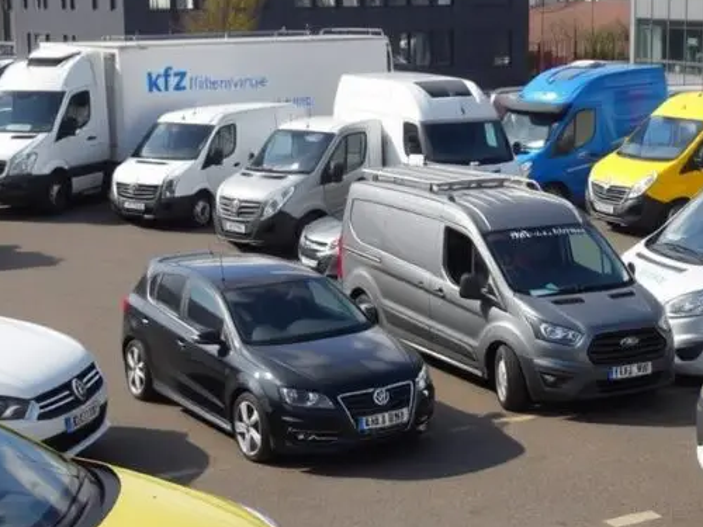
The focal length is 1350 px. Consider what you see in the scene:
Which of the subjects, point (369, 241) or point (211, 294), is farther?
point (369, 241)

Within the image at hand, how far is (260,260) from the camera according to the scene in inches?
494

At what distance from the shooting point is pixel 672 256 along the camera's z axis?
13.6 metres

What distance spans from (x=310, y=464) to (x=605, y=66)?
1602 cm

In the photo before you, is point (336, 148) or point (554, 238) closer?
point (554, 238)

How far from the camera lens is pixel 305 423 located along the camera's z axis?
1049 centimetres

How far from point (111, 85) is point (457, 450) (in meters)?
17.0

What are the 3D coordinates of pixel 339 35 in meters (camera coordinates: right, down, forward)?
(-0.26, -5.02, 29.76)

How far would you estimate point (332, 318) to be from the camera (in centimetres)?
1164

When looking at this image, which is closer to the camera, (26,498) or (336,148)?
(26,498)

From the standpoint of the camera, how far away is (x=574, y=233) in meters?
13.0

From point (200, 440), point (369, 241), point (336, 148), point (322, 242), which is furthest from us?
point (336, 148)

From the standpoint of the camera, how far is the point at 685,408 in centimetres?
1220

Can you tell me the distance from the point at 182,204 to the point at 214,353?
12.5 metres

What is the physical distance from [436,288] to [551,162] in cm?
1114

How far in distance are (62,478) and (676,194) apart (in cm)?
1577

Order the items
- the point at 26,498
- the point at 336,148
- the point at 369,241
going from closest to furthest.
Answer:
the point at 26,498, the point at 369,241, the point at 336,148

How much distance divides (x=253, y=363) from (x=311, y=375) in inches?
22.0

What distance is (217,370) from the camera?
1135cm

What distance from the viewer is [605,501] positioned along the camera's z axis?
32.1 ft

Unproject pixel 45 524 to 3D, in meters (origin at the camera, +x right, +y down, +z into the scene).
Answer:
(-1.31, 1.13, 5.97)

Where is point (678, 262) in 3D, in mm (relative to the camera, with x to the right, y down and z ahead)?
(3295, -12, 13432)

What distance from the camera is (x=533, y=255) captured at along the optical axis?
12776 mm
